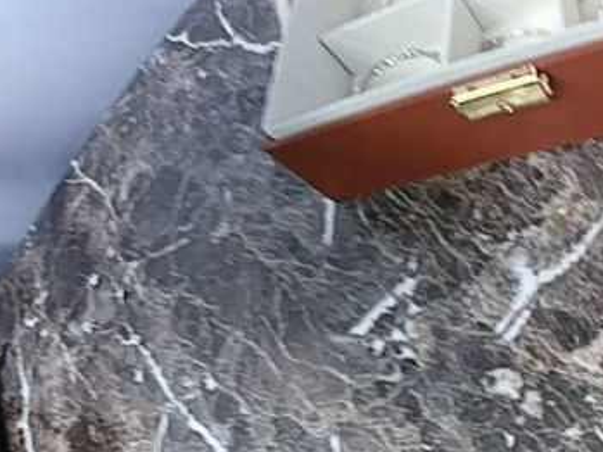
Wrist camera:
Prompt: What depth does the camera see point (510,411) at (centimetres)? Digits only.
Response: 21

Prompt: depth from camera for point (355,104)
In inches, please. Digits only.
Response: 10

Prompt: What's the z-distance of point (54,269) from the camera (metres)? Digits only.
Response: 0.51

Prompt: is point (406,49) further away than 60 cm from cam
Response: no

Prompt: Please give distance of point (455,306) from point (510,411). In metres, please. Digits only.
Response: 0.05

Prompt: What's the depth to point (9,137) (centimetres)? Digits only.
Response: 59

